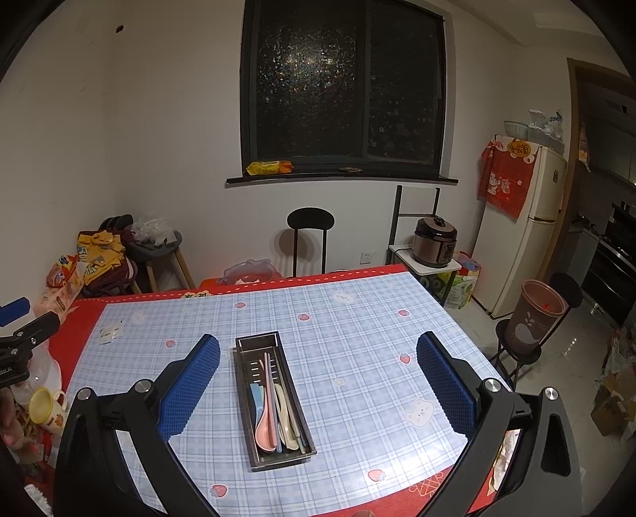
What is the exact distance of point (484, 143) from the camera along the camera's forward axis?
141.5 cm

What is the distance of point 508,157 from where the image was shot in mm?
1203

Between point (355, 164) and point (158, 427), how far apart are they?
1598 millimetres

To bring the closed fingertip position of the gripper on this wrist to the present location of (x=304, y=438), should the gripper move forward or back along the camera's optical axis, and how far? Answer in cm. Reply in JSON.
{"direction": "forward", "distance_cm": 19.9}

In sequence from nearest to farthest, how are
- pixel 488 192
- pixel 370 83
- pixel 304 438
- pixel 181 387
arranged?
pixel 181 387 → pixel 304 438 → pixel 370 83 → pixel 488 192

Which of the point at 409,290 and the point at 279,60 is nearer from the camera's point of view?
the point at 409,290

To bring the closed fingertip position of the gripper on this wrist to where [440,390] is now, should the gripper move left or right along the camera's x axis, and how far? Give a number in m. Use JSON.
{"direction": "right", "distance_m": 0.049}

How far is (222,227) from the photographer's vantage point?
1.337 meters

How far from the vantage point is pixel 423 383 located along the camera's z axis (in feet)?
1.416

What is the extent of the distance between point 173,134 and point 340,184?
1.007 m

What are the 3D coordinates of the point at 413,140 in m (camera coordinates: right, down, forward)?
(0.689, -0.874, 1.476)

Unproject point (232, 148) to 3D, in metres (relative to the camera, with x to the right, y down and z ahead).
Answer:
(-0.448, -0.619, 1.148)

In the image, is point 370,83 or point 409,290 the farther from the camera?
point 370,83

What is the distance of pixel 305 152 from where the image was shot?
1350 millimetres

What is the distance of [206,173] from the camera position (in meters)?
1.171

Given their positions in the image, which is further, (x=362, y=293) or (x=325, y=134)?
(x=325, y=134)

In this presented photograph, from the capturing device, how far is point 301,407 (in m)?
0.365

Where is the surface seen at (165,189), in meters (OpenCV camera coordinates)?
(-0.847, -0.422, 1.135)

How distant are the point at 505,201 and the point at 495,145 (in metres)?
0.438

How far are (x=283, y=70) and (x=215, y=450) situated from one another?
1.617m

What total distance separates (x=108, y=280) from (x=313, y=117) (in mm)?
1346

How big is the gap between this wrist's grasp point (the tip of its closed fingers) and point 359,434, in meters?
0.350

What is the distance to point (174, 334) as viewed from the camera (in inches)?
21.07

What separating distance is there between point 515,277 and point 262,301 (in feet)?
5.700

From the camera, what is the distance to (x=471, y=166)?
1510 millimetres

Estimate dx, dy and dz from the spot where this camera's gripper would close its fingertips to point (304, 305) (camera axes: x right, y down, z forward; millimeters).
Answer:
(-33, 75, 529)

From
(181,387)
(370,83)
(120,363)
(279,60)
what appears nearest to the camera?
(181,387)
